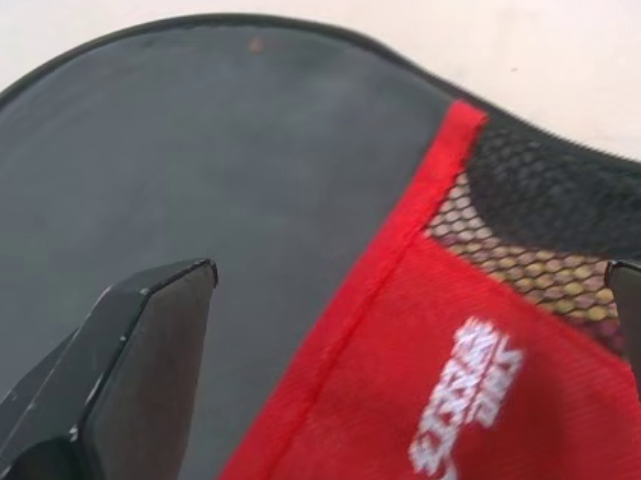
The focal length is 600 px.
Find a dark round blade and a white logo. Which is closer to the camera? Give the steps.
Dark round blade: pixel (184, 195), depth ≈ 17.2 cm
White logo: pixel (468, 404), depth ≈ 12.4 cm
Comparison: 12.4 < 17.2
Closer: white logo
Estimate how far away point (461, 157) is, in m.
0.170
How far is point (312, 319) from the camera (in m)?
0.144
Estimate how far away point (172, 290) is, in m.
0.084
